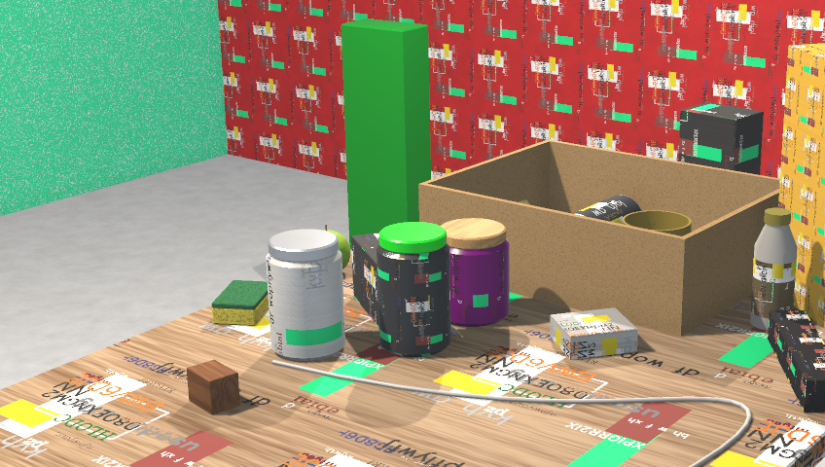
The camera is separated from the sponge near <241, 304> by 5 ft.
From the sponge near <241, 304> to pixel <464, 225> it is 1 ft.
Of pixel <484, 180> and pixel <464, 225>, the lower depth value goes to pixel <464, 225>.
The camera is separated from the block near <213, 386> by 5 ft.
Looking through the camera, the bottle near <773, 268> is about 5 ft away.
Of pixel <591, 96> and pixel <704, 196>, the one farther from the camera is pixel <591, 96>.
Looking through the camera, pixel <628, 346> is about 5 ft away.
